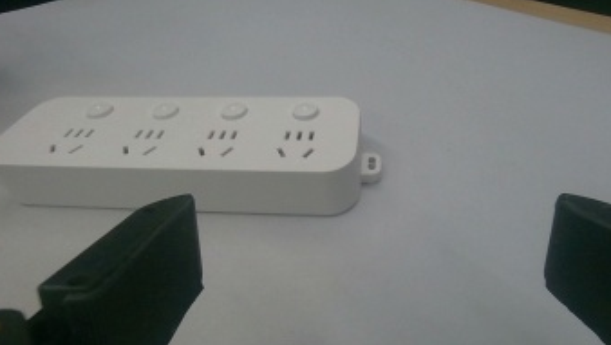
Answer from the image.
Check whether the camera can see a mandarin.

no

What is the depth value of the spot at pixel <134, 338>?

It's 68mm away.

What's the camera's distance to the spot at pixel <176, 181>?

Estimated at 203mm.

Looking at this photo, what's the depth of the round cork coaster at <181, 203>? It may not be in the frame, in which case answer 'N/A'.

N/A

